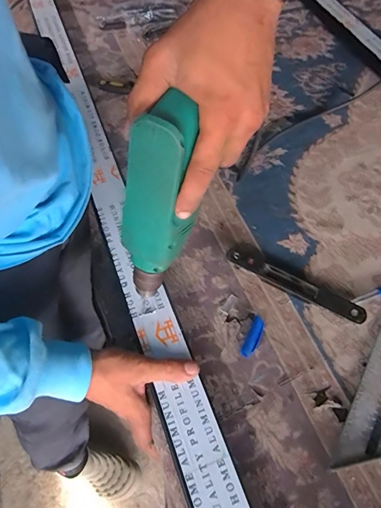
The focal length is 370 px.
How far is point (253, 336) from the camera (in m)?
0.46
